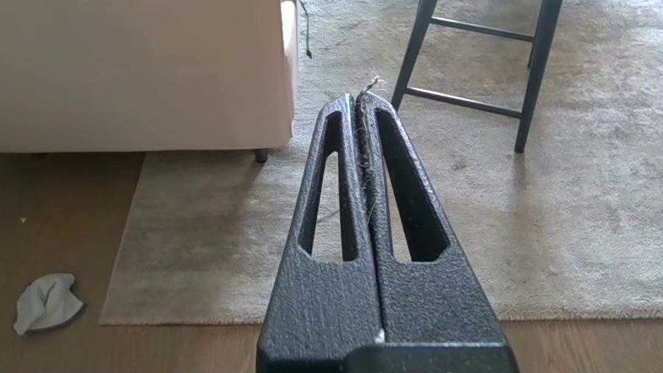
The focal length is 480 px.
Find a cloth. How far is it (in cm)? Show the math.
Pixel: (47, 303)
Endpoints: (35, 280), (53, 327)
Apparent size = √((53 − 35)² + (327 − 280)²) = 50 px
Physical size ≈ 11.9 cm
Depth = focal length × physical size ÷ apparent size = 480 × 11.9 ÷ 50 = 114.2 cm
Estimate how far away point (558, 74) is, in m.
1.542
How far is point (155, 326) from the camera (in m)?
1.085
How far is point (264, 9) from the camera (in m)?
0.894
